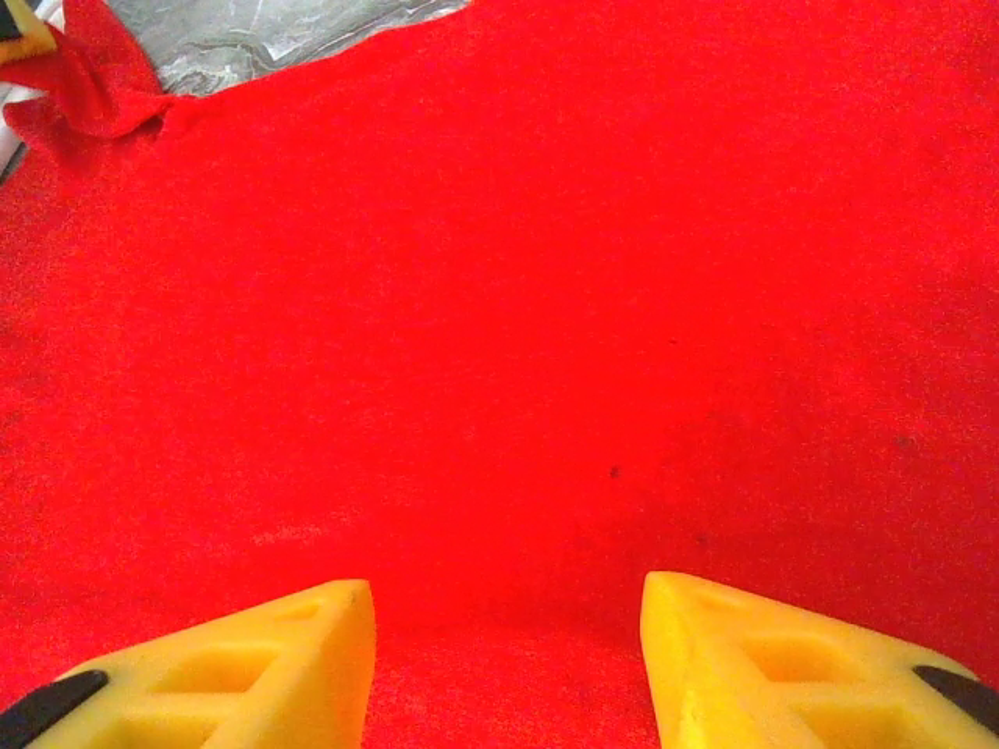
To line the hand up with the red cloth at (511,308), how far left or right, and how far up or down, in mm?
2 to the right / 13 up
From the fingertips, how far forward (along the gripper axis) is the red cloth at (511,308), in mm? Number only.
103
